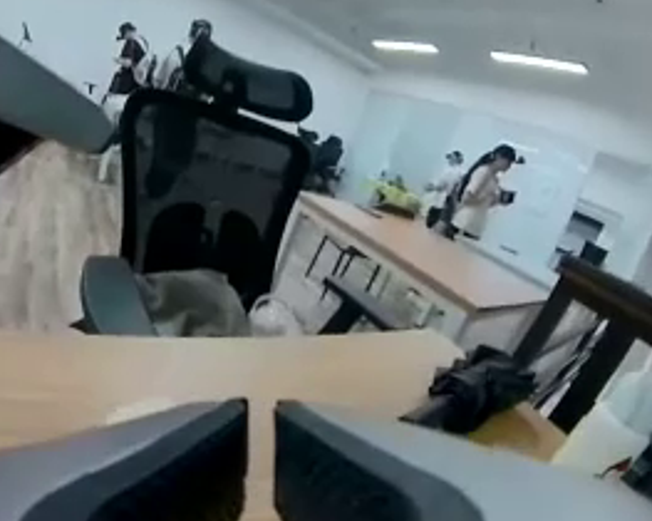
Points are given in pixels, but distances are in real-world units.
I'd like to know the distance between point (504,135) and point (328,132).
About 9.2ft
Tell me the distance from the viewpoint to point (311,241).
About 12.8ft
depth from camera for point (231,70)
About 2.6ft
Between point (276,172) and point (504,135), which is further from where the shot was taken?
Point (504,135)
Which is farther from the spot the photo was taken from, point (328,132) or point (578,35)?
Point (328,132)
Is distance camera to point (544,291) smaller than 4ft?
No
